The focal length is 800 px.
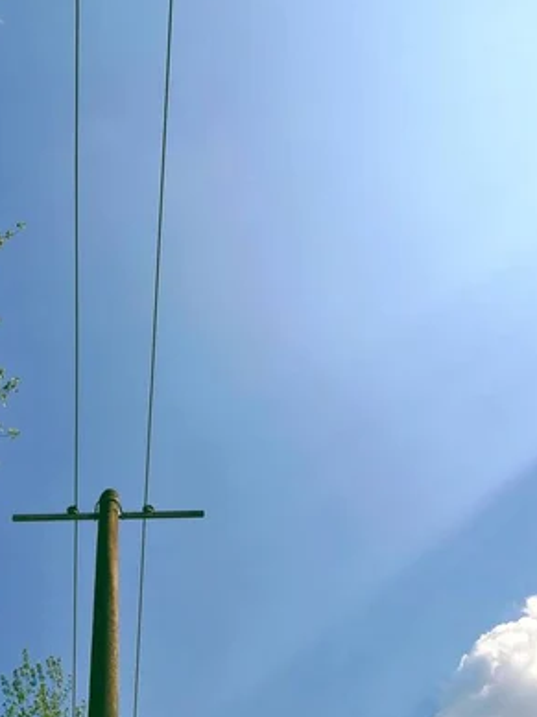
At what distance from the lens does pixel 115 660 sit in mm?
8665

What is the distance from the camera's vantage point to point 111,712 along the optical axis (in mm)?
8088

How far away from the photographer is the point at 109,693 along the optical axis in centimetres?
826

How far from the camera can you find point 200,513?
41.9 feet

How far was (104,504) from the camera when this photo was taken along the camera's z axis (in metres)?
10.9
